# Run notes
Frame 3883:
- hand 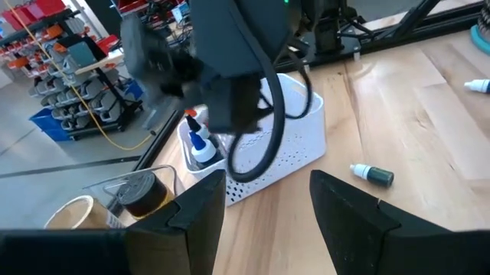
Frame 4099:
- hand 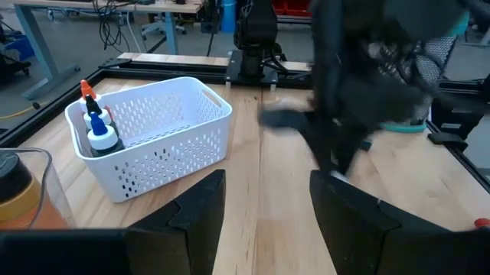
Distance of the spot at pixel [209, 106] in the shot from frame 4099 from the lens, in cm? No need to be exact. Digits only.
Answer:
38
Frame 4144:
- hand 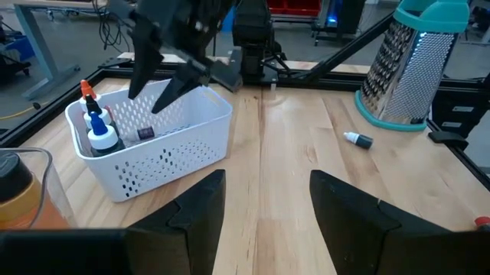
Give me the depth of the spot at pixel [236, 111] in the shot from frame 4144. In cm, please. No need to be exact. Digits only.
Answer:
51
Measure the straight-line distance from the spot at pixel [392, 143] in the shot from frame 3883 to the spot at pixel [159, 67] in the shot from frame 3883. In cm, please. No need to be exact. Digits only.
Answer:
30
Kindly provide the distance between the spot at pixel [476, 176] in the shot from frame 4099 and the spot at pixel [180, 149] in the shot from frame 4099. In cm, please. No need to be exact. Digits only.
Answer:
45
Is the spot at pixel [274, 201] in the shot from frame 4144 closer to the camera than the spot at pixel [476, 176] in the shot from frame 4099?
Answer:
yes
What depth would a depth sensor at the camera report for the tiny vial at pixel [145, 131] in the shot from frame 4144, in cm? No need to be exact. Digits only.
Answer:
41
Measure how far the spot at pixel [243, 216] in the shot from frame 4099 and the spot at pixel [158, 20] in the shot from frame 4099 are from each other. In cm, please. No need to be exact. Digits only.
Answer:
398
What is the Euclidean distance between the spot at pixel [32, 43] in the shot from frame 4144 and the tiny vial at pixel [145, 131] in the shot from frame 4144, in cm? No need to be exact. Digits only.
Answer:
262
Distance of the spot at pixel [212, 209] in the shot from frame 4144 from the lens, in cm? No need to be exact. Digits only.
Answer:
8
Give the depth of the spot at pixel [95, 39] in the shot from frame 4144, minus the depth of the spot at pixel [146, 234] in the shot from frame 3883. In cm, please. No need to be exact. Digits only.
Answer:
327
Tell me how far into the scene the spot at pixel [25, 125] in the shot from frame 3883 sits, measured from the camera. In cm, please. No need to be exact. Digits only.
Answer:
406
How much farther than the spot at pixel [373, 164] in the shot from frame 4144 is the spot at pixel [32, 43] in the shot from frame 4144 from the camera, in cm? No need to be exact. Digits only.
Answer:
179
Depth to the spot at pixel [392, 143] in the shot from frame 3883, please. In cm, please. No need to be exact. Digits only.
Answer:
33
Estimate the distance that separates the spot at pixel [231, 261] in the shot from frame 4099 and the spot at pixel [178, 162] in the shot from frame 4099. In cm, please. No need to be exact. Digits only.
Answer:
14
